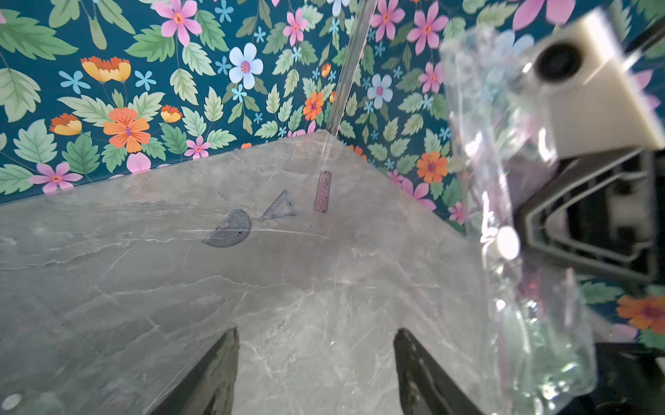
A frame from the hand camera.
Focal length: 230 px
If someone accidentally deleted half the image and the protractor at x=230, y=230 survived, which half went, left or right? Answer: right
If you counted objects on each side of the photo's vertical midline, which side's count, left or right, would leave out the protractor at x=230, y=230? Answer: right
